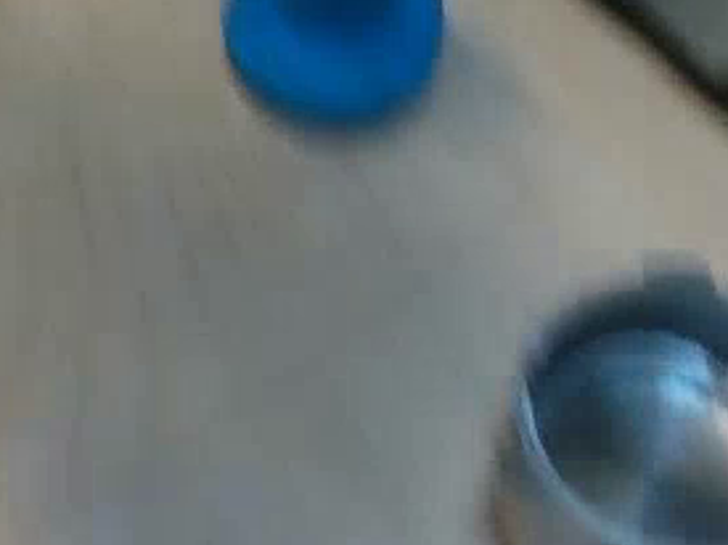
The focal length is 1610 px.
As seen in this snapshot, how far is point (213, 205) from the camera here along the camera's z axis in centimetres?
34.9

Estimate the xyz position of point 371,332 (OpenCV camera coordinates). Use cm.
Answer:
(0.2, 1.2, 33.9)

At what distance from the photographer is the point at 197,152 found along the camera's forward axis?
355mm

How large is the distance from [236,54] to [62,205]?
51 millimetres

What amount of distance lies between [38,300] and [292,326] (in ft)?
0.177

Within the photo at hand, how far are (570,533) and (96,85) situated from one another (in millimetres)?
147

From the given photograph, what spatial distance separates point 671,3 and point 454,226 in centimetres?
6.9

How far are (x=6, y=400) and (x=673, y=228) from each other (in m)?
0.146

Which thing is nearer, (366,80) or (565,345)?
(565,345)

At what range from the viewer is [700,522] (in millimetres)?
313

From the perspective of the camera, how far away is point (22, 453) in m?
0.319

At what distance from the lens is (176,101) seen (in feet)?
1.184

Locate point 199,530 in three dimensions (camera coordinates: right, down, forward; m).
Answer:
(-0.032, 0.051, 0.315)

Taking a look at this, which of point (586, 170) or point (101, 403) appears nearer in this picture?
point (101, 403)

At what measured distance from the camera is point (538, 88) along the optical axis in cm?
37.0

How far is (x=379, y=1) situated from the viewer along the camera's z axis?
1.166ft

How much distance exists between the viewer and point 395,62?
0.358 m

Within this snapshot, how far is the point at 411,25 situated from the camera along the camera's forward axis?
363 mm

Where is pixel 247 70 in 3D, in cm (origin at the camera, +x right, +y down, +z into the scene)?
(-2.5, -4.4, 35.6)

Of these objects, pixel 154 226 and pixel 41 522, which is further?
pixel 154 226
